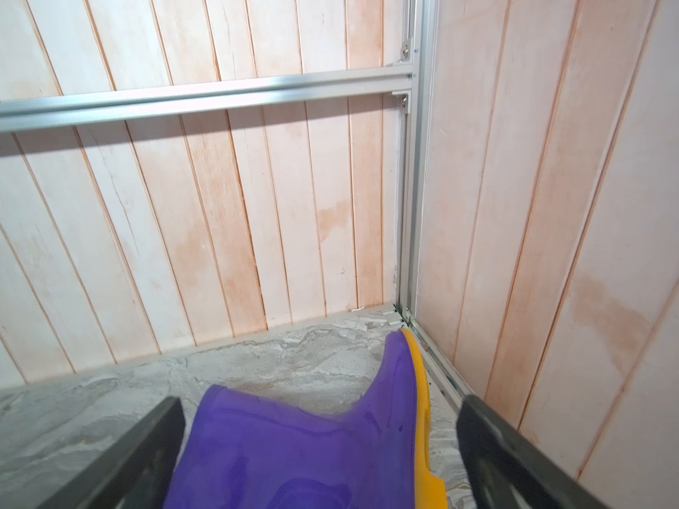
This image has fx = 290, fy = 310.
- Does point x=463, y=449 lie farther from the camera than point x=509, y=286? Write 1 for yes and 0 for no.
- 0
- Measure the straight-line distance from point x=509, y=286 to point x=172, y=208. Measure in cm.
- 48.3cm
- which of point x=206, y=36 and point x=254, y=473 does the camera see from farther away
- point x=206, y=36
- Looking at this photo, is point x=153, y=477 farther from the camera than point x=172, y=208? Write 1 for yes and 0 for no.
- 0
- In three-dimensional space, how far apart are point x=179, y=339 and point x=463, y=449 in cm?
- 53.9cm
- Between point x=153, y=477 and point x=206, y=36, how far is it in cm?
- 45.8cm
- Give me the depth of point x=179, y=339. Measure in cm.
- 50.9cm
